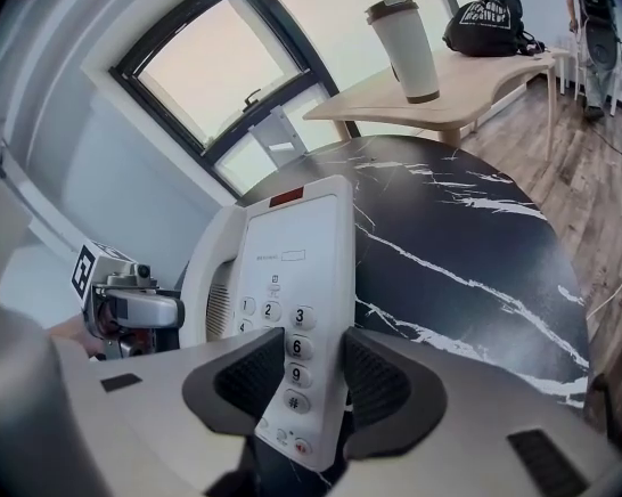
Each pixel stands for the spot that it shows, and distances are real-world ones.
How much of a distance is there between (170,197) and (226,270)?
0.915 metres

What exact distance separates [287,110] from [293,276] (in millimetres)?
1216

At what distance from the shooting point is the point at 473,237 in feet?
0.365

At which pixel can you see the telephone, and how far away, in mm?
(294, 258), 114 mm

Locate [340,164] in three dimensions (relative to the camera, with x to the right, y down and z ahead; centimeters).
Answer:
(5.3, -15.5, 29.8)

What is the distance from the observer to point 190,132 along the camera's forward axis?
2.760 ft

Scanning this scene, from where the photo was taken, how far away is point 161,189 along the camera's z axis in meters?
0.699

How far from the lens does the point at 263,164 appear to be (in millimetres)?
1088

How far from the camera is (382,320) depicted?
0.123 metres

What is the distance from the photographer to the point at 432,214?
0.476 feet

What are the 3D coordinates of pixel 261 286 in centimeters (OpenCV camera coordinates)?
(-3.6, 2.8, 12.2)

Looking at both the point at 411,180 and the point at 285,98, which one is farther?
the point at 285,98

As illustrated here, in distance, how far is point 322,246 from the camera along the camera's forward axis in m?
0.105

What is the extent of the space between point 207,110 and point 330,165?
108.3 centimetres

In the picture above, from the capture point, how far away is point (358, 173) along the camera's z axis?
0.250 metres

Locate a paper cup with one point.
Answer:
[407,46]

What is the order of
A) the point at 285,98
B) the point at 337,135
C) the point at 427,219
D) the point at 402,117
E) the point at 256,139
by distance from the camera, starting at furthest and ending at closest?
1. the point at 337,135
2. the point at 285,98
3. the point at 256,139
4. the point at 402,117
5. the point at 427,219

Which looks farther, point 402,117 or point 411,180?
point 402,117

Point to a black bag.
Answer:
(487, 18)

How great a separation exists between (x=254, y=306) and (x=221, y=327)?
0.182 feet
